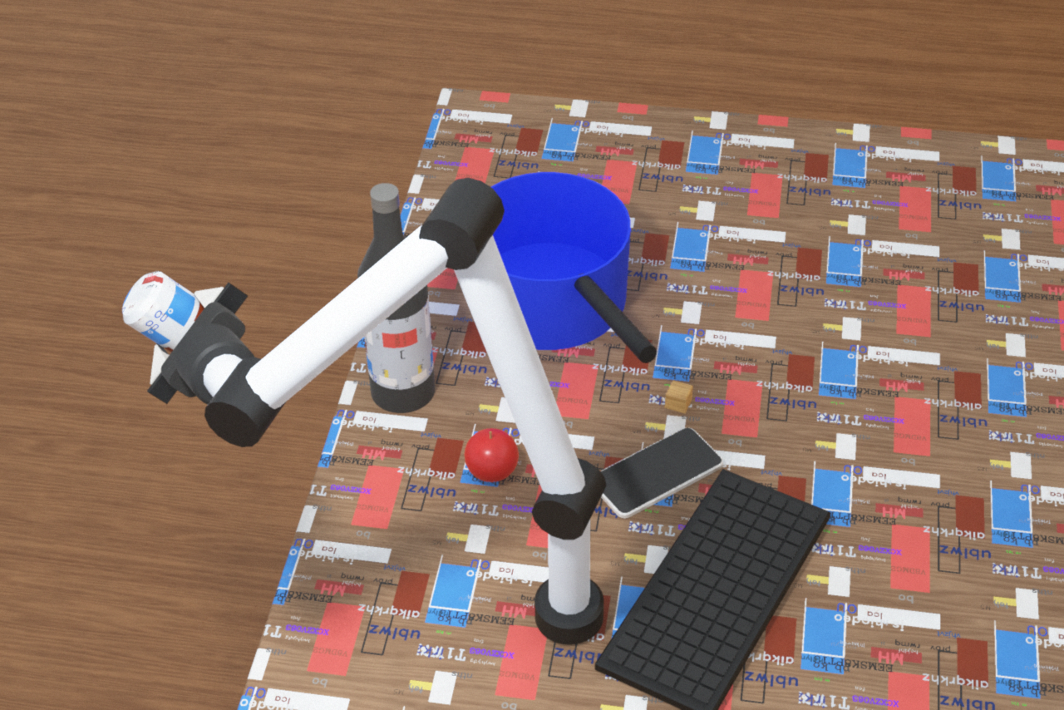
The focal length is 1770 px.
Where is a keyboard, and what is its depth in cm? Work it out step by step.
Location: (713, 594)
Endpoints: (661, 561), (768, 623)
Size in the image = √((768 − 661)² + (623 − 561)²) = 124 px
Physical size ≈ 13.2 cm
Distance = focal length × physical size ÷ size in the image = 1770 × 13.2 ÷ 124 = 188.4 cm
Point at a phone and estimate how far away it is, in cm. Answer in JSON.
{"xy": [658, 471], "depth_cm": 197.8}
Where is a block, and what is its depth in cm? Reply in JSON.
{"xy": [678, 396], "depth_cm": 203.7}
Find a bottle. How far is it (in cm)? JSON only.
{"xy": [404, 330], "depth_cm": 196.7}
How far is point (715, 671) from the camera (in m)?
1.777
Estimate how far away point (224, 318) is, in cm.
166.9
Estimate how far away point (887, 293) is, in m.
2.191
